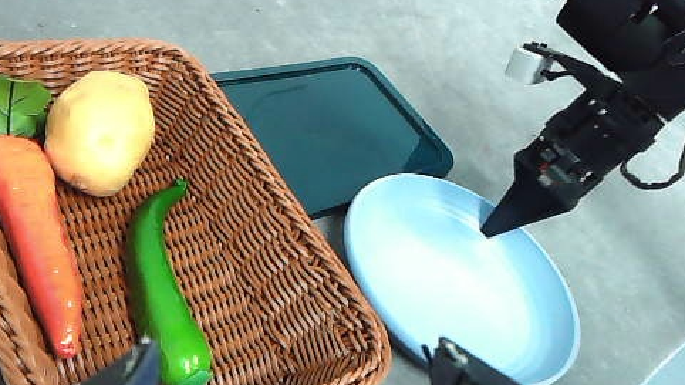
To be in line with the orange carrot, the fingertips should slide 5.5 inches to the left.
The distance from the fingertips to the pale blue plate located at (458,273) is 16.3 inches.
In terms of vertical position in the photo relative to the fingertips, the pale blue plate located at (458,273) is further up.
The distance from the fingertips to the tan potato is 11.3 inches.
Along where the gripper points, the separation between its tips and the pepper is 8.0 inches.
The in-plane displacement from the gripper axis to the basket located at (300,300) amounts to 0.1 inches to the right and 4.2 inches down.
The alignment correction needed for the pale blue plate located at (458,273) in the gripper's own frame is 5.2 inches to the right and 5.7 inches down.
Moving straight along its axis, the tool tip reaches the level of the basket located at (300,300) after 9.5 inches.
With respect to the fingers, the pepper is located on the left.
